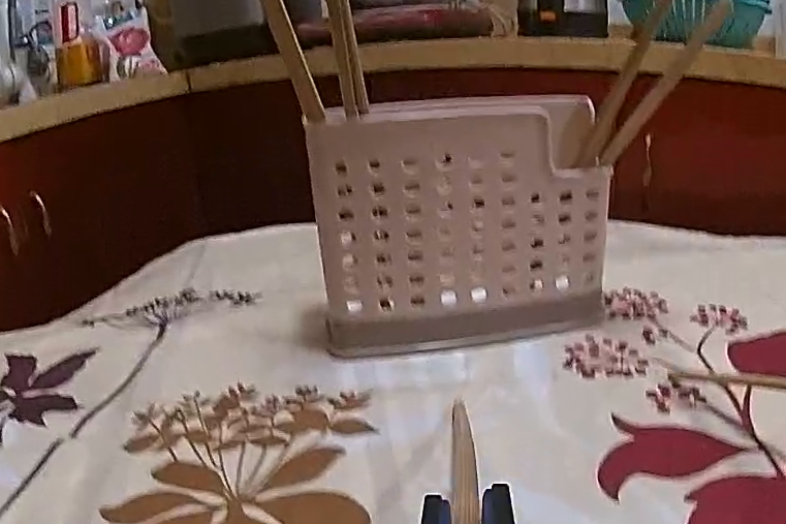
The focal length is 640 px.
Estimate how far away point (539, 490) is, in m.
0.279
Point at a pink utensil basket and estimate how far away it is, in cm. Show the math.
Pixel: (454, 232)
Opposite edges: (318, 236), (608, 205)
Span in pixels = √((608 − 318)² + (236 − 205)²) = 292 px
Actual span ≈ 18.2 cm
Distance = focal length × actual span ÷ span in pixels = 640 × 18.2 ÷ 292 = 39.9 cm
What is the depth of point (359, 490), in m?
0.283
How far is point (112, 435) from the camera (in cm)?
31.9
